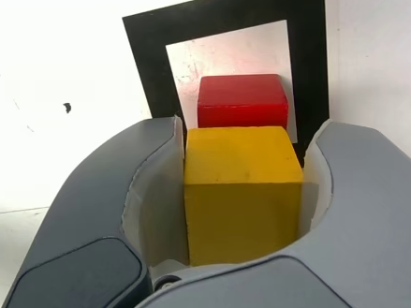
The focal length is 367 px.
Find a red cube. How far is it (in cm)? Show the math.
Location: (242, 101)
Edge pixels: (197, 100), (289, 102)
Size in pixels = √((289 − 197)² + (102 − 100)²) = 92 px
Actual size ≈ 4.0 cm
Distance from the camera = focal length × actual size ÷ size in pixels = 367 × 4.0 ÷ 92 = 16.0 cm
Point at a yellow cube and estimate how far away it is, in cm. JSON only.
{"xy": [241, 191], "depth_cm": 11.8}
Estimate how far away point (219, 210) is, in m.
0.122
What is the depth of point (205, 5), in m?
0.177
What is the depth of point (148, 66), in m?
0.196
